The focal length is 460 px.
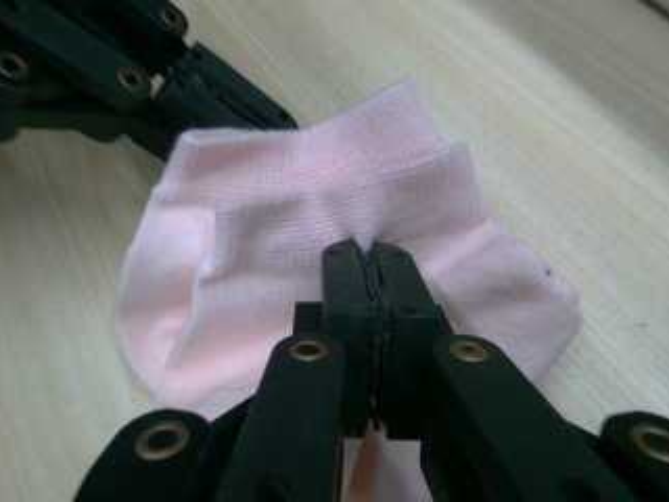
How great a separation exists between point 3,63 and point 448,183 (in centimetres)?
8.8

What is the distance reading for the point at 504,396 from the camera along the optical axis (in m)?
0.06

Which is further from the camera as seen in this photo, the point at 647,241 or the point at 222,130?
the point at 647,241

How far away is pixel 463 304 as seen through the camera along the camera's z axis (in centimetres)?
9.3

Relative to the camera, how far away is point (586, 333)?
0.12 meters

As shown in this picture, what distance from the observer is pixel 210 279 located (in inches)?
3.66

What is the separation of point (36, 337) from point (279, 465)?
11.6 cm

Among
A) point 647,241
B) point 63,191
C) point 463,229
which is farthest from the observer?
point 63,191

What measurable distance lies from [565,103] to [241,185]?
11.0cm

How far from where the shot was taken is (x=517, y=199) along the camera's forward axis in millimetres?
134

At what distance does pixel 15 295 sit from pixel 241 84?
94 mm

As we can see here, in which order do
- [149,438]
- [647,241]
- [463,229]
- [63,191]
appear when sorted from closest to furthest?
[149,438] → [463,229] → [647,241] → [63,191]

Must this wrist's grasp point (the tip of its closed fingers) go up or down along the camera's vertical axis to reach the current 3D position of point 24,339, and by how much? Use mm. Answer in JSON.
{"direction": "down", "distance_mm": 20}

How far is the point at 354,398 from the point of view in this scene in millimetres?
76

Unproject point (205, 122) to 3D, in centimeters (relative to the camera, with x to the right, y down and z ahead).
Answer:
(-3.1, -3.1, 10.8)

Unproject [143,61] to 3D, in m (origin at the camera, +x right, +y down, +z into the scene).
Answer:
(-0.047, -0.047, 0.111)

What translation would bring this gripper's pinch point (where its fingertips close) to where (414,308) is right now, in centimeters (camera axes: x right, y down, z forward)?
(0.7, 0.3, -4.0)

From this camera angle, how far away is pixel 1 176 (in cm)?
15.4

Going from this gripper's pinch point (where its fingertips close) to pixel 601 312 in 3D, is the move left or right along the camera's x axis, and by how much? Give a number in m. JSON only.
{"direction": "right", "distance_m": 0.063}

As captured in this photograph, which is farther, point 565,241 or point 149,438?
point 565,241

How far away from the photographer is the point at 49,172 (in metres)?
0.15

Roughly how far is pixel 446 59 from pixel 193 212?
0.11 m

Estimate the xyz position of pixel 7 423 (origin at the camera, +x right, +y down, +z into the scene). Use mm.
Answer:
(-89, 47, 121)

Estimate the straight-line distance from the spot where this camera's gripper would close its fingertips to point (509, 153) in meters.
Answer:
0.07

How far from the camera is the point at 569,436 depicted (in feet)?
0.17

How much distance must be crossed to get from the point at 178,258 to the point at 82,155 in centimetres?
8.6

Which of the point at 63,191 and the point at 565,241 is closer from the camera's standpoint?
the point at 565,241
